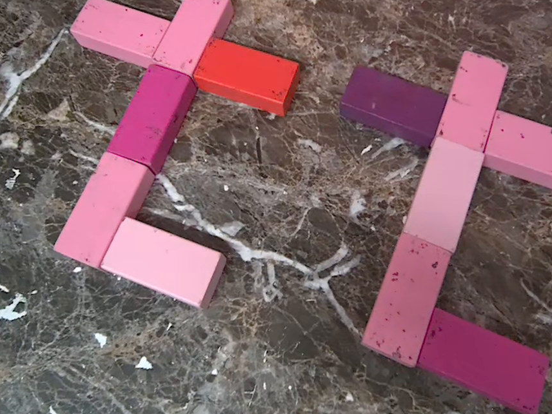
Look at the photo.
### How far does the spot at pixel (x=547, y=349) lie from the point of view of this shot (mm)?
About 222 mm.

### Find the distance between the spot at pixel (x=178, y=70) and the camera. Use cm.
About 28.2 cm.

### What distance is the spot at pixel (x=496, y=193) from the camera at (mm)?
About 251 mm.

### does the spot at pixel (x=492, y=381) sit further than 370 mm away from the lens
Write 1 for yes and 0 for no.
0

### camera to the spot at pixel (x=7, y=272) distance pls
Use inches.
About 10.5 in.

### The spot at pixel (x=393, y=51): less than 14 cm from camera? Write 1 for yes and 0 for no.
0

